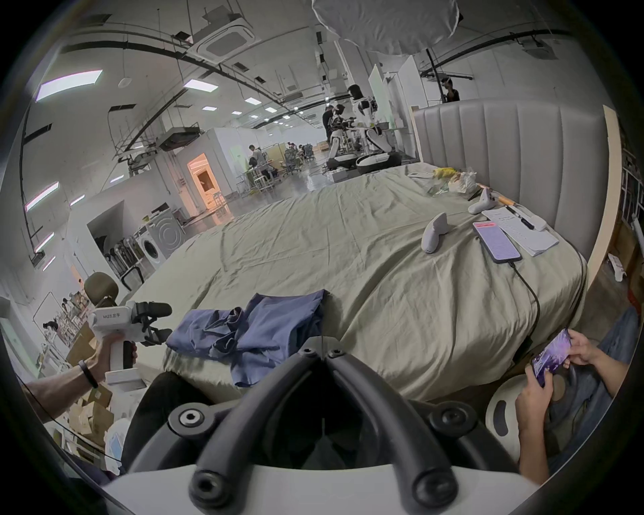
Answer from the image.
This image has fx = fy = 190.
> How far does the spot at pixel (404, 140) lie from the point of view of this shot (cm)? Digits only.
332.4
> Which is further off, the spot at pixel (477, 286) or the spot at pixel (229, 148)?
spot at pixel (229, 148)
> how far past the spot at pixel (468, 218) is the spot at pixel (270, 97), depth-wise
(Unit: cm) Digits only.
502.1
